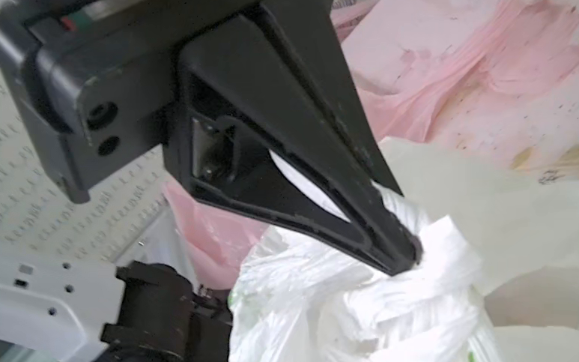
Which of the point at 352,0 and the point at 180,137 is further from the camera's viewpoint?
the point at 352,0

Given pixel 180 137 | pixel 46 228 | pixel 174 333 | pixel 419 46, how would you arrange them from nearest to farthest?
pixel 180 137
pixel 174 333
pixel 419 46
pixel 46 228

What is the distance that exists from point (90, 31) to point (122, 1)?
0.039 ft

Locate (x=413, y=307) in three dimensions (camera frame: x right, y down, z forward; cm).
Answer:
(3.7, 3.4, 14.1)

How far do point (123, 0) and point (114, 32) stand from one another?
0.035 feet

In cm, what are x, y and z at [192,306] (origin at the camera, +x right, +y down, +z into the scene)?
(-8.3, 10.9, 49.7)

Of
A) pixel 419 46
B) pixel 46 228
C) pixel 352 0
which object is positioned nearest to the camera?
pixel 419 46

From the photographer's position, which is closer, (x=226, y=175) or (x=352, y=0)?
(x=226, y=175)

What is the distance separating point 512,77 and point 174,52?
39.6 centimetres

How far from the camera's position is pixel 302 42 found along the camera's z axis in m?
0.143

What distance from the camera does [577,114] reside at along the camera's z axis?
38.1cm

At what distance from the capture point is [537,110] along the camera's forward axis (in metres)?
0.410

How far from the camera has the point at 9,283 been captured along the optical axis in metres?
0.411

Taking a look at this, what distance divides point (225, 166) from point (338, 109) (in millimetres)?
46

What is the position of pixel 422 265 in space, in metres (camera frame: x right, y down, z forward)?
(0.038, 0.022, 0.138)

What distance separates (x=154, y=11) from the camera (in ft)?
0.442

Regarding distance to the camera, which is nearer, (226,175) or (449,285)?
(449,285)

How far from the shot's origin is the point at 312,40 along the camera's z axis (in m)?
0.144

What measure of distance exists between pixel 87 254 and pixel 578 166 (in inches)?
26.78

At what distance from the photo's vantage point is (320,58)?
0.470 ft

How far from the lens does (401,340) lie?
0.145 metres

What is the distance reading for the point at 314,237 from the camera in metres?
0.161

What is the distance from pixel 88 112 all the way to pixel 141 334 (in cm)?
35.0
